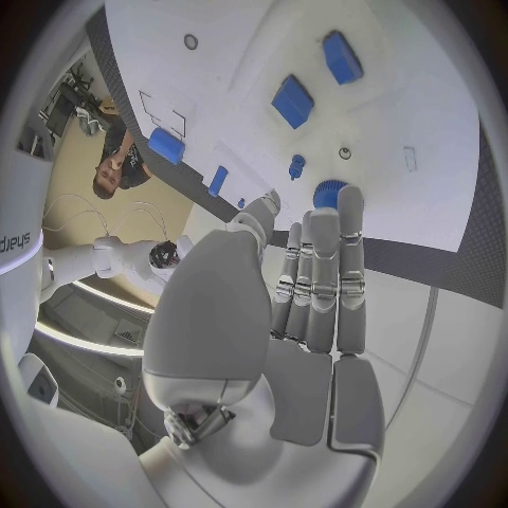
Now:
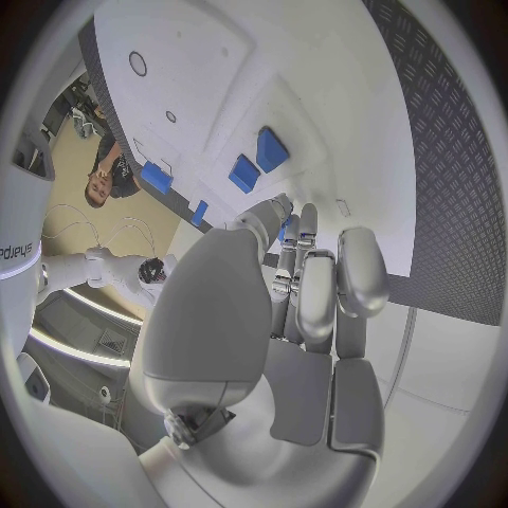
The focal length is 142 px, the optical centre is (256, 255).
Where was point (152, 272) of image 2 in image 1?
[165, 256]
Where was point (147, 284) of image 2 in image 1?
[159, 269]
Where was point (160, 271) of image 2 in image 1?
[173, 254]
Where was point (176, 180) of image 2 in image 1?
[189, 148]
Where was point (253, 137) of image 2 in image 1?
[314, 45]
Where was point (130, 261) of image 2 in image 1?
[141, 247]
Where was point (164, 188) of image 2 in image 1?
[175, 159]
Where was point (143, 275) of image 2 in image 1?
[154, 260]
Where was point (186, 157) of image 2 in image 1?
[205, 105]
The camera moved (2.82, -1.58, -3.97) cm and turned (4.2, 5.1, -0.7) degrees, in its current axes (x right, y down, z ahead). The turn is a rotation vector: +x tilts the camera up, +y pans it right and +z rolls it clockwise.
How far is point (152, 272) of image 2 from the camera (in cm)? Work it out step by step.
Same point in image 1: (165, 256)
Lens distortion: too large to triangulate
Depth by eye ≈ 30.1 cm
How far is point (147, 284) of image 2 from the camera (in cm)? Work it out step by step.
Same point in image 1: (159, 269)
Lens distortion: too large to triangulate
Depth by eye ≈ 28.3 cm
